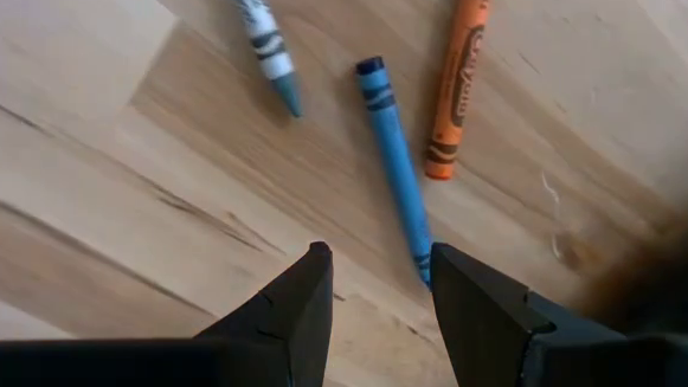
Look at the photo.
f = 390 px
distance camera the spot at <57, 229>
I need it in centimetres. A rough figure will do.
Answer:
Roughly 14 cm
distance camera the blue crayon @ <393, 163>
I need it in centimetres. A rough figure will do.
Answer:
Roughly 12 cm
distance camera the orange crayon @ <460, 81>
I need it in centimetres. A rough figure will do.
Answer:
Roughly 11 cm
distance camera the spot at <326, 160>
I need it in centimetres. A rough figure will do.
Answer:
Roughly 13 cm
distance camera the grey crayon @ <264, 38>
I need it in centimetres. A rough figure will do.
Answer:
Roughly 10 cm
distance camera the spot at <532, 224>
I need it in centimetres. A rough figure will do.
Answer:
Roughly 14 cm
